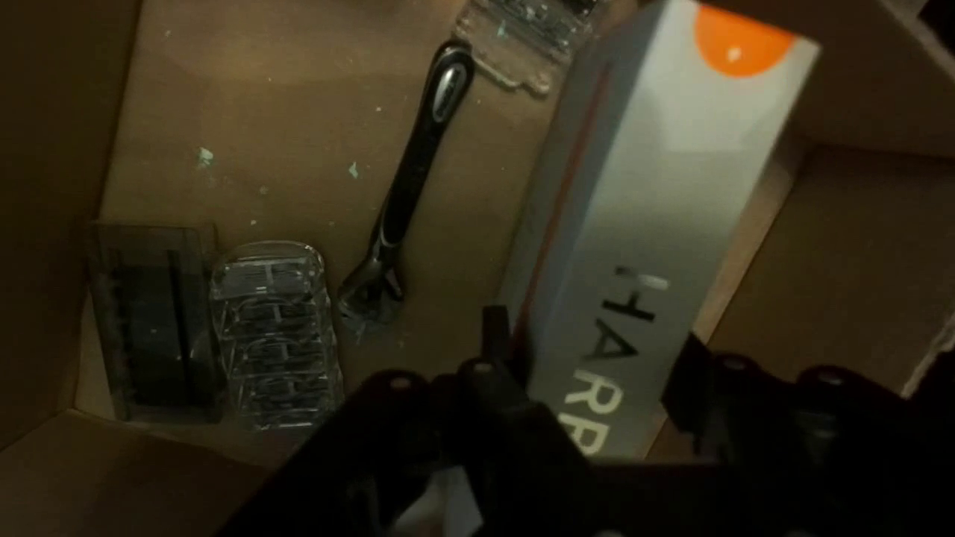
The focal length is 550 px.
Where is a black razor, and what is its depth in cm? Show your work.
Location: (410, 171)
Edges: (357, 330), (471, 48)
Size in pixels = sqrt((471 - 357)^2 + (330 - 48)^2) = 304 px
True size ≈ 12.6 cm
Distance from the camera = focal length * true size / size in pixels = 550 * 12.6 / 304 = 22.8 cm
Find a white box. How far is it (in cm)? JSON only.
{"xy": [671, 186], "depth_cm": 12.4}
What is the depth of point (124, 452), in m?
0.254
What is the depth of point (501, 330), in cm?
14.7
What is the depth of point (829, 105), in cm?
18.8
